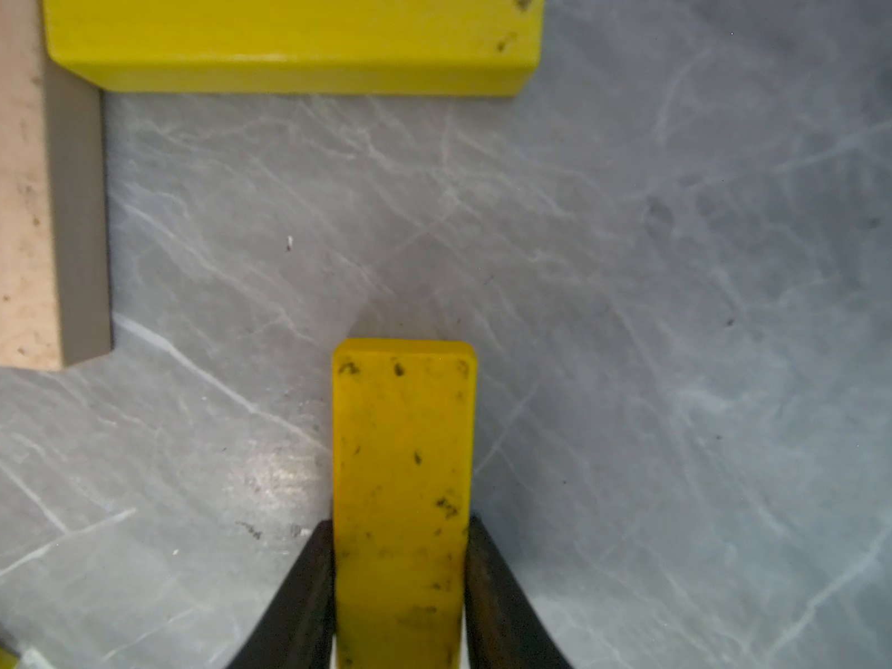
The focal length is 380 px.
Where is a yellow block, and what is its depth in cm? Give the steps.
Pixel: (418, 47)
Edge pixels: (48, 47), (539, 47)
Size in the image = 539 - 48 = 491 px
Actual size: about 9.3 cm
Depth = focal length * actual size / size in the image = 380 * 9.3 / 491 = 7.2 cm
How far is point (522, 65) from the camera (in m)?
0.069
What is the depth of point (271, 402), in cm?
9.6
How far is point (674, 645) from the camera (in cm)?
10.3
